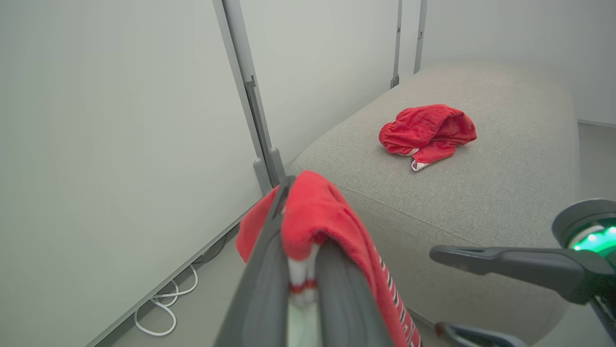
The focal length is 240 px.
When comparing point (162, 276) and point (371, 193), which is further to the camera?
point (162, 276)

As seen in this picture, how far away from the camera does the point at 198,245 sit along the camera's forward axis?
70.0 cm

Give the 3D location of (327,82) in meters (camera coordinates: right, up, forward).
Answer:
(0.082, 0.351, 0.964)

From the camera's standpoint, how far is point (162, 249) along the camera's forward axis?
0.614 m

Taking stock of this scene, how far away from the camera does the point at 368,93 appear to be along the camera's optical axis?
1.263 meters

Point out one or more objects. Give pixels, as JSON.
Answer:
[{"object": "fabric", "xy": [317, 212]}]

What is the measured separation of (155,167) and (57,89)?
8.98 inches

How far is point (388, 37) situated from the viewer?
48.50 inches

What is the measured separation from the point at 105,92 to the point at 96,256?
1.166 feet

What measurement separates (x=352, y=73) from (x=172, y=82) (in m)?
0.800

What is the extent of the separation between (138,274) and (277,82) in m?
0.670

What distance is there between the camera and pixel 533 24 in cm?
87.9

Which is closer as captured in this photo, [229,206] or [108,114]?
[108,114]

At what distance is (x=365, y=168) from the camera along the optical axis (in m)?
0.479

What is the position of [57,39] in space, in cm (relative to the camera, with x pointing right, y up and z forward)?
(-42.1, 21.6, 36.4)

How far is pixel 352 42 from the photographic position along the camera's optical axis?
100.8 cm

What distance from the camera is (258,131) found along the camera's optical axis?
775 millimetres

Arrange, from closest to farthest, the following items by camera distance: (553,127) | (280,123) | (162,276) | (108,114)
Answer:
(108,114)
(553,127)
(162,276)
(280,123)
